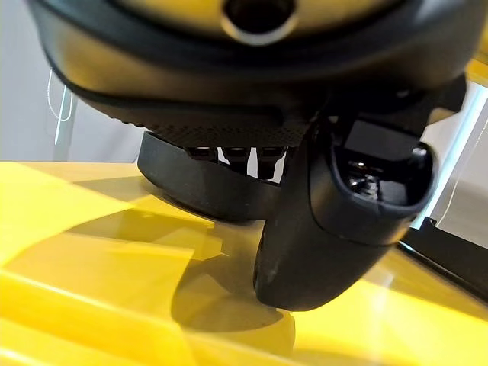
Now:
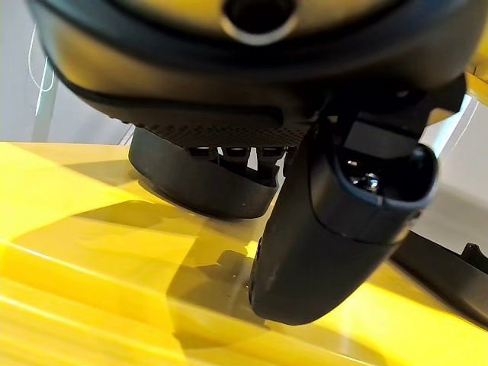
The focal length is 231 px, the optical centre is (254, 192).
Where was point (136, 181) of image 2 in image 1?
[151, 197]
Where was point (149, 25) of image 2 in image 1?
on the gripper
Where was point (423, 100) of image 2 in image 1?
on the gripper
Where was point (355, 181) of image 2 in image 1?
on the gripper
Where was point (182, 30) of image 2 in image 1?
on the gripper
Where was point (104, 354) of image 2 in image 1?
out of view
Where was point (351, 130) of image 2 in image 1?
on the gripper
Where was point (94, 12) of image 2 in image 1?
on the gripper
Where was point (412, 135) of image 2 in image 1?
on the gripper
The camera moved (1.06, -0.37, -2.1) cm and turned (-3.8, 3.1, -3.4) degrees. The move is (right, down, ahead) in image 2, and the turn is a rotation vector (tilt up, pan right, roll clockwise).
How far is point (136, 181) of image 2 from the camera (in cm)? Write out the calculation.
In image 1: (151, 197)
Lens distortion: small
Corrected for the turn = (151, 197) rotated by (3.8, -3.1, 3.4) degrees = (136, 175)
Shift in y = 175 - 181 = -6 px, too small to triangulate
Estimated depth ≈ 18.6 cm
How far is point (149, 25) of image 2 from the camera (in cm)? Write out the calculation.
In image 1: it moves with the camera, so can't triangulate
Estimated depth ≈ 4.5 cm
